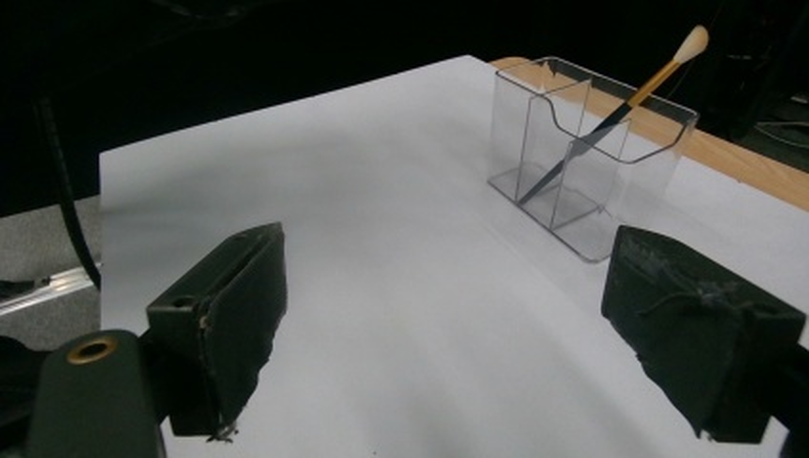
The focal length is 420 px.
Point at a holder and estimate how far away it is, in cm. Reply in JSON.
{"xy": [613, 163], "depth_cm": 24.5}
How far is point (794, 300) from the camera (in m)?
0.264
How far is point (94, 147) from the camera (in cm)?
124.8
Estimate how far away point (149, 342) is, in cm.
6.7
